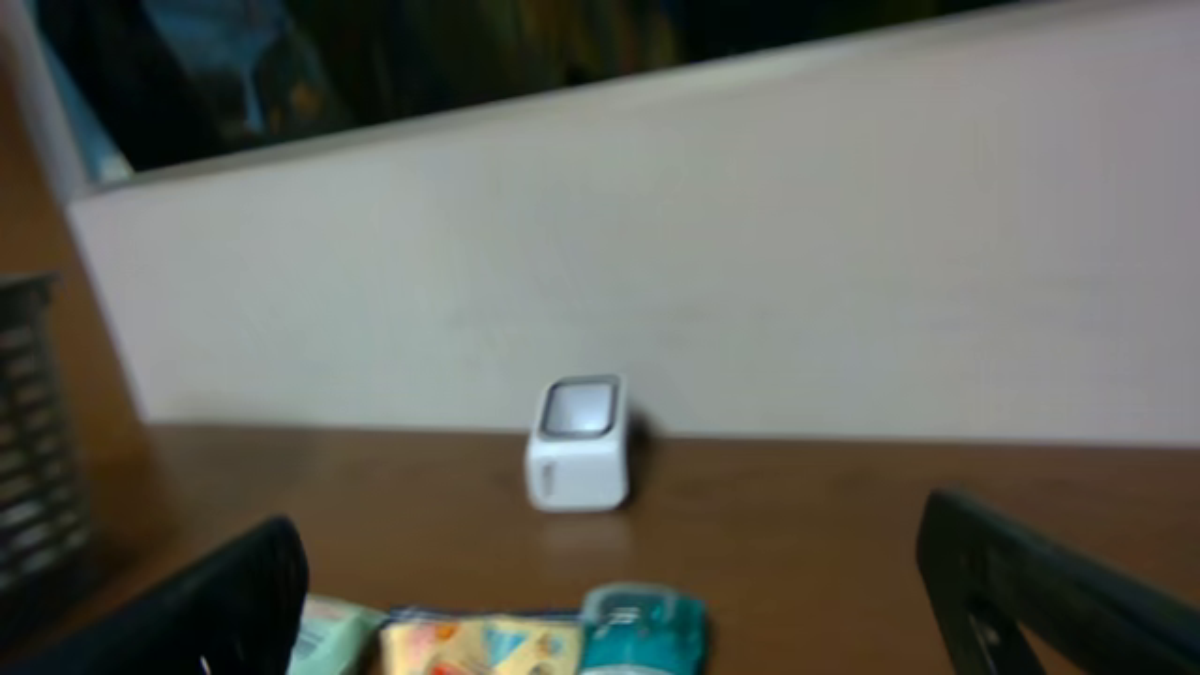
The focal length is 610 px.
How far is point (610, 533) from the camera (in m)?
0.512
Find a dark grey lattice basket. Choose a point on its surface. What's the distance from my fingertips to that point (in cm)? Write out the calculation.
Where the fingertips would meet: pixel (593, 558), depth: about 9.5 cm
Dark grey lattice basket: pixel (44, 505), depth: about 49.4 cm
Forward = object depth - fingertip depth = 49.4 - 9.5 = 39.9 cm
Right of the fingertips: about -45.1 cm
Down from the fingertips: about 10.5 cm
Straight-line distance = sqrt(forward^2 + right^2 + down^2) = sqrt(39.9^2 + (-45.1)^2 + 10.5^2) = 61.1 cm
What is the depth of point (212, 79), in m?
0.768
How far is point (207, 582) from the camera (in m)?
0.073
